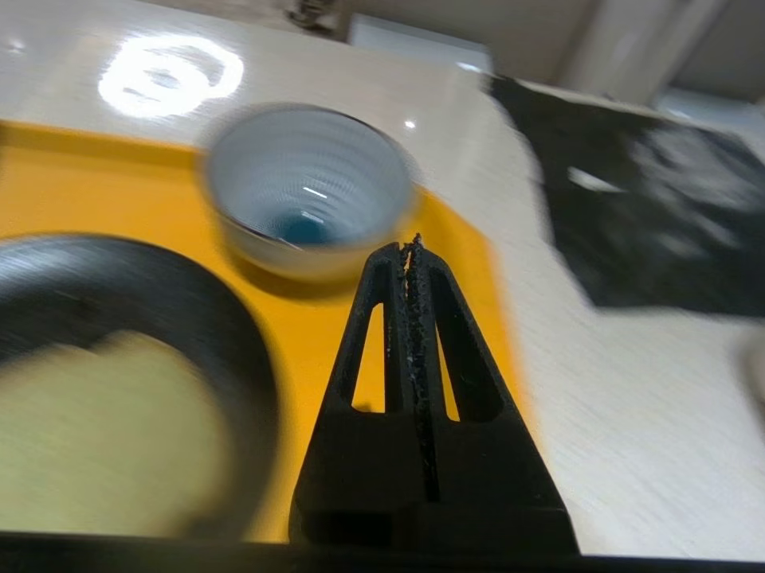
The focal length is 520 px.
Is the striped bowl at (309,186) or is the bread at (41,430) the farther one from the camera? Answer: The striped bowl
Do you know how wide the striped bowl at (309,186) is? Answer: 11.2 centimetres
